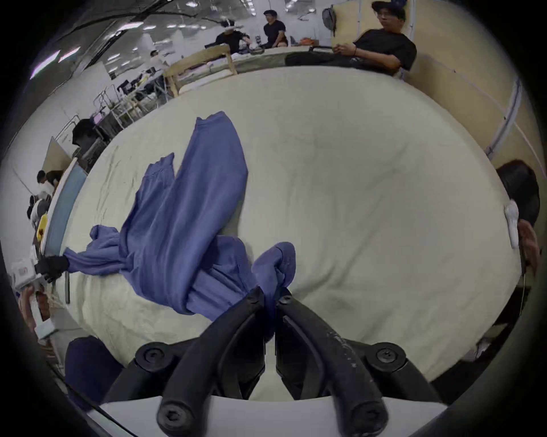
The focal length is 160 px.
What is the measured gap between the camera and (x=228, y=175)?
0.241 m

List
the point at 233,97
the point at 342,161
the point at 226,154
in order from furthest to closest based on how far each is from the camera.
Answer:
the point at 233,97 > the point at 226,154 > the point at 342,161

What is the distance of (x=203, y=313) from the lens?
0.513ft

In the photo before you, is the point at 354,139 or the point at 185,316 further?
the point at 354,139

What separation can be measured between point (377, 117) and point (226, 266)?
43.7 centimetres

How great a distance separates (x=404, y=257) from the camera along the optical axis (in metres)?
0.150

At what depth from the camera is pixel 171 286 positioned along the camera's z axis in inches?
6.76

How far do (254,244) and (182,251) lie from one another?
9.5 centimetres

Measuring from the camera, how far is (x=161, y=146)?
0.353 m

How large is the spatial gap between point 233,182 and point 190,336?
221 millimetres

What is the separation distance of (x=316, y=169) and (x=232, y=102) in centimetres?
38.1

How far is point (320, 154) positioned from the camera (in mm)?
241

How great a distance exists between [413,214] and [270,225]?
0.658ft

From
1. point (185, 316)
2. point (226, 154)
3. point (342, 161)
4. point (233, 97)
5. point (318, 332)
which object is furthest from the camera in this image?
point (233, 97)

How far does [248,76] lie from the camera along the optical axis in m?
0.557

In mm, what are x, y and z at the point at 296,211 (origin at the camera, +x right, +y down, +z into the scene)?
(28, -9, 201)

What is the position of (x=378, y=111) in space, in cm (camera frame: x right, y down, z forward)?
(26.9, -27.7, 29.6)

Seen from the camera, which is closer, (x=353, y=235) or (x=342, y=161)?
(x=353, y=235)

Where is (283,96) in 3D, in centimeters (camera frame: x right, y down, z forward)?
(2.8, -35.0, 37.3)

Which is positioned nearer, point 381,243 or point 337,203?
point 381,243

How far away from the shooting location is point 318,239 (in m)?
0.181

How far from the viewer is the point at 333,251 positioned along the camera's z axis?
171 millimetres

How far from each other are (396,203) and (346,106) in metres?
0.289
